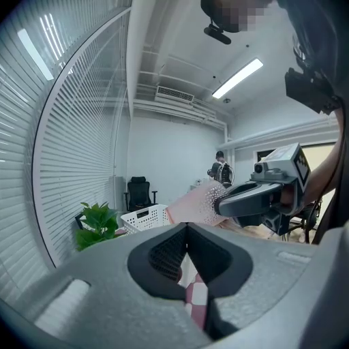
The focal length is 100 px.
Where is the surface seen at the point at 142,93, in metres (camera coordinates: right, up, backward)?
(-0.862, 2.059, -2.196)

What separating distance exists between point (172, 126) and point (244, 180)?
2765 millimetres

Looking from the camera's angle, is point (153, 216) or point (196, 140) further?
point (196, 140)

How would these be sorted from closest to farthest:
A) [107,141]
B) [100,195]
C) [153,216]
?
[153,216] < [100,195] < [107,141]

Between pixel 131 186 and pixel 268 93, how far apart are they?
4.33 m

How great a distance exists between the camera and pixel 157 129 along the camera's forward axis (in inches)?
107.31

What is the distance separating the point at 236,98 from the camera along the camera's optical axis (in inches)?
88.58

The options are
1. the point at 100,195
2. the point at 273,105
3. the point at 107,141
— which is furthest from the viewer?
the point at 273,105

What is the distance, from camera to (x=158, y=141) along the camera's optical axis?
2.73 meters

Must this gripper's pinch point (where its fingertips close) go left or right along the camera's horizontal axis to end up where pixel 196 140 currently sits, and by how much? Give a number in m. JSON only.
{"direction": "right", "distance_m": 0.659}

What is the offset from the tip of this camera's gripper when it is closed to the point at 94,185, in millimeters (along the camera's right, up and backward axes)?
(-627, -33, -579)

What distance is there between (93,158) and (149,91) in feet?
8.23

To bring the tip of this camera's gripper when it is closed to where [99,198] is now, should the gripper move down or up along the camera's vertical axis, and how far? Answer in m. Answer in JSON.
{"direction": "down", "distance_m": 0.152}

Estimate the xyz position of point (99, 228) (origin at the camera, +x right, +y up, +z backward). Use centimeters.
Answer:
(-29.3, -20.3, -33.1)

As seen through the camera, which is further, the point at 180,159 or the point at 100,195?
the point at 180,159

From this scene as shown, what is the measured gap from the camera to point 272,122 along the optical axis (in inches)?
67.78

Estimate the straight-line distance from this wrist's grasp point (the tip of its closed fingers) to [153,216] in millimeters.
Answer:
526

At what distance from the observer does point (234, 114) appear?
2823 millimetres

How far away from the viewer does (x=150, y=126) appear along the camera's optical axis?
2.66m

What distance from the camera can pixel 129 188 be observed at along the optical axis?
230.2 centimetres

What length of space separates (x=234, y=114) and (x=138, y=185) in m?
3.71

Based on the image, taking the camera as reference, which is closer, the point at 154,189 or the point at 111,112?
the point at 111,112

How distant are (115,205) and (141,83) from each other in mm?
2733

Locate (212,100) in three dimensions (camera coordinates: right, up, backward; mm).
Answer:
(1101, 2241, -2547)

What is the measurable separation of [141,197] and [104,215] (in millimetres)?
2092

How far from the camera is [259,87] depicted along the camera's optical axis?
160.3 centimetres

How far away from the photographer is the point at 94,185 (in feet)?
2.30
